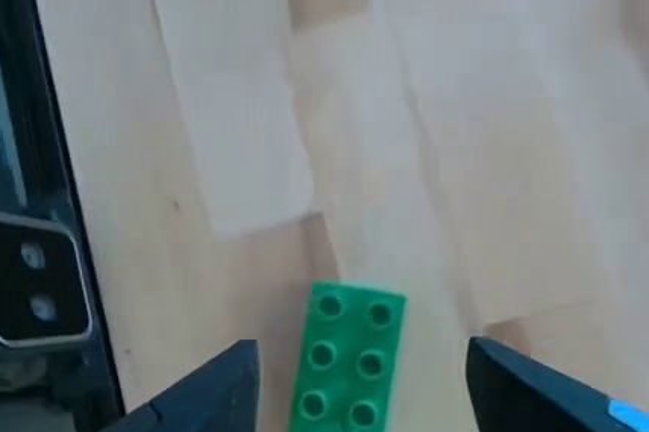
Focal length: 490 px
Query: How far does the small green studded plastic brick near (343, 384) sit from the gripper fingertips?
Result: 5.3 cm
